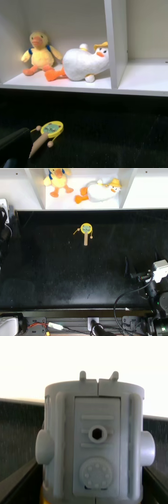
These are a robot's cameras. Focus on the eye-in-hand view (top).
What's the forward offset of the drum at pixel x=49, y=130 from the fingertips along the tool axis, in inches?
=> About 6.9 in.
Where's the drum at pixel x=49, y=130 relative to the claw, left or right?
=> Left.
